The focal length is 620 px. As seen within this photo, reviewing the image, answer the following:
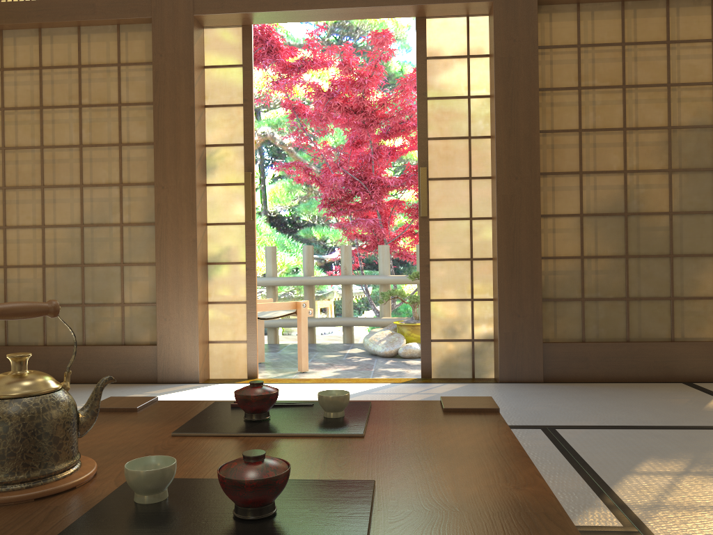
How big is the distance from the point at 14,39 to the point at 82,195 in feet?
3.57

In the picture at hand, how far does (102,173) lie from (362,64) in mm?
6950

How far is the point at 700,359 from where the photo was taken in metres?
3.56

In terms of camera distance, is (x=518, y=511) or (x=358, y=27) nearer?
(x=518, y=511)

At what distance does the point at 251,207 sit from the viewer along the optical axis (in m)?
3.86

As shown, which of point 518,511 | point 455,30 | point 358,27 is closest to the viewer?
point 518,511

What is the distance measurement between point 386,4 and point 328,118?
2659mm

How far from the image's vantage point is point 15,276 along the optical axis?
12.8ft

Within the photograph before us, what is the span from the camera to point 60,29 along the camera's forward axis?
389 centimetres

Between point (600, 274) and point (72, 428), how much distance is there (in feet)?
10.7

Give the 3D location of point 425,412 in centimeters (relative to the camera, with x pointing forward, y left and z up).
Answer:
(145, -16, -34)

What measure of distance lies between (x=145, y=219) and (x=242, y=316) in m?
0.85

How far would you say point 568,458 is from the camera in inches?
85.5

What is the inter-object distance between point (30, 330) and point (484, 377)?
113 inches

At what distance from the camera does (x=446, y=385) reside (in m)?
3.52

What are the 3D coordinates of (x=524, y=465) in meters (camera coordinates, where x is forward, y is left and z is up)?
(1.05, -0.29, -0.34)

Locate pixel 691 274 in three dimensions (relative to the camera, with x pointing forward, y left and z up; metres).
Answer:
(3.61, -1.95, -0.04)

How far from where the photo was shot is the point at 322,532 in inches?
30.9

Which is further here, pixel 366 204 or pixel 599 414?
pixel 366 204

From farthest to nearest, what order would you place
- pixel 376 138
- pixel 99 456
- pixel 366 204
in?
pixel 376 138 → pixel 366 204 → pixel 99 456

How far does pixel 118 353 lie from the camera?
381cm

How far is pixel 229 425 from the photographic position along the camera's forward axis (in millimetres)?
1330

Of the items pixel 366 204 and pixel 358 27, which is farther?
pixel 358 27
